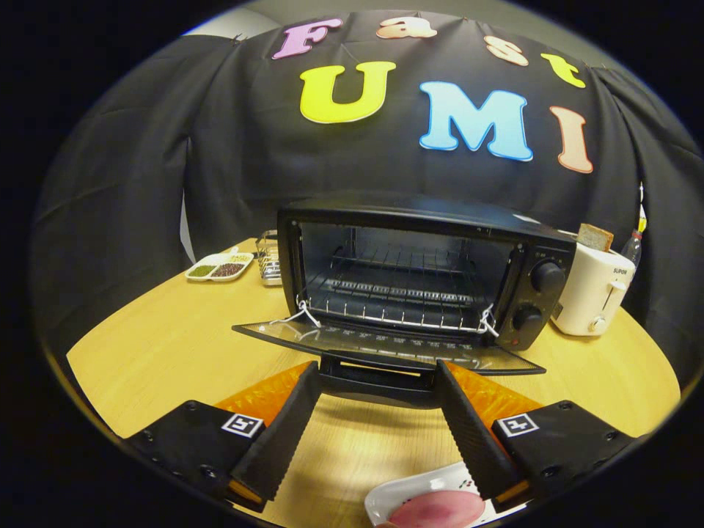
What's the depth of the spot at 235,403 in this frame? Roughly is fine. Use a full sentence.
The spot at 235,403 appears at a camera distance of 8 cm.
How far does the divided dish seen at 221,267 lie from the point of view of this shot? Roughly is fine. Use a full sentence.
The range from the camera to the divided dish seen at 221,267 is 51 cm.
Judging by depth only, is the spot at 482,117 nearer to the viewer than the spot at 534,347?
no
Looking at this photo, what's the depth of the spot at 468,336? Roughly is fine. Use a full sentence.
The depth at the spot at 468,336 is 24 cm.
Estimate the distance from the camera to the spot at 373,181. Roughly is fine. Use a full sentence.
The distance from the camera to the spot at 373,181 is 67 cm.
I want to know how far the spot at 552,168 is from the camera. Roughly is fine. Use a full sentence.
Along the camera's viewing axis, the spot at 552,168 is 50 cm out.
Measure how far the spot at 235,403 and the divided dish seen at 221,267 are from each other. Roughly is fine. Use a full sentence.
The 3D distance between the spot at 235,403 and the divided dish seen at 221,267 comes to 50 cm.
What distance separates the spot at 493,403 from the camera? Roughly is fine. Use a full sentence.
The distance between the camera and the spot at 493,403 comes out to 8 cm.
